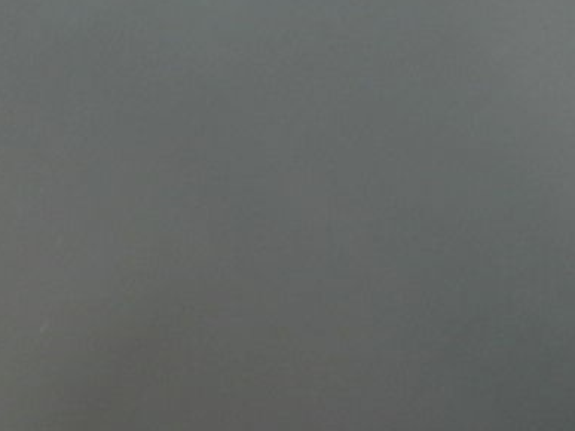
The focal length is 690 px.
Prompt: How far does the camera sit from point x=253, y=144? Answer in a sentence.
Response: Point x=253, y=144 appears at a camera distance of 327 millimetres.

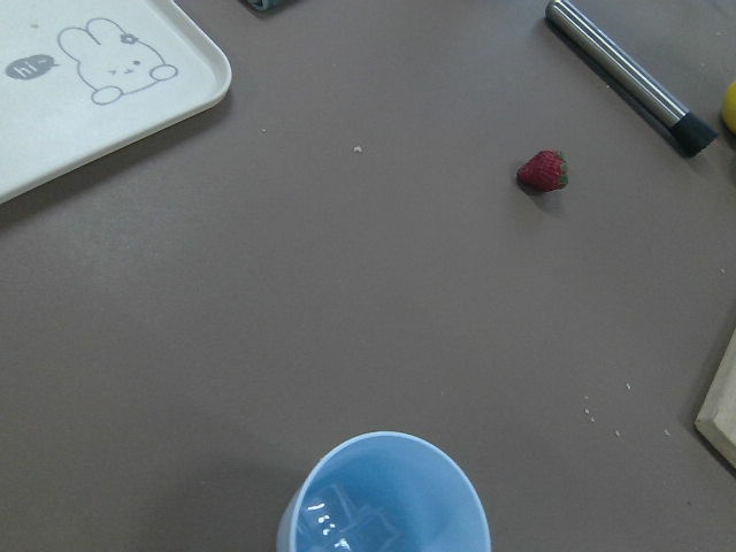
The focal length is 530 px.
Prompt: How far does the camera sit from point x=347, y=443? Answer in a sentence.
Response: Point x=347, y=443 appears at a camera distance of 237 millimetres.

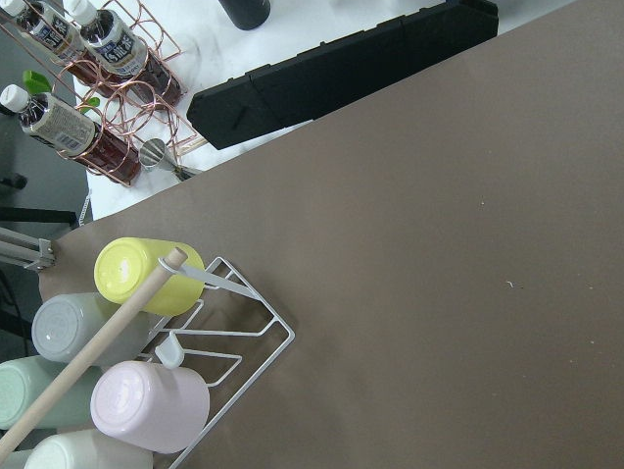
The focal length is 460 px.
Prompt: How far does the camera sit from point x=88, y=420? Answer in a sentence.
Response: Point x=88, y=420 appears at a camera distance of 440 millimetres.

